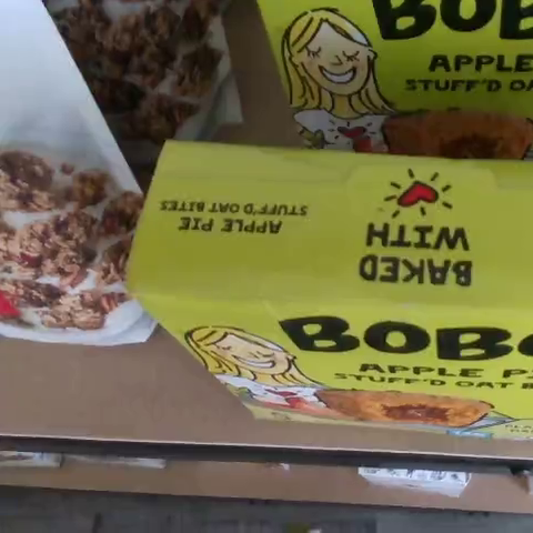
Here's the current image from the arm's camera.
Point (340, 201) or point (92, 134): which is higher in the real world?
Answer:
point (340, 201)
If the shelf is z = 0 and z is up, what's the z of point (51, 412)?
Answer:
approximately 0.0 cm
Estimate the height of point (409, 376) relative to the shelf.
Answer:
approximately 9.8 cm
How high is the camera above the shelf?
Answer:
approximately 31.2 cm
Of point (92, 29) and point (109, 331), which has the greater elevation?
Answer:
point (92, 29)
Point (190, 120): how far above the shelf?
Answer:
approximately 3.3 cm
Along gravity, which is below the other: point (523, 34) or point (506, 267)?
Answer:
point (523, 34)
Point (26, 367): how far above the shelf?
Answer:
approximately 0.0 cm
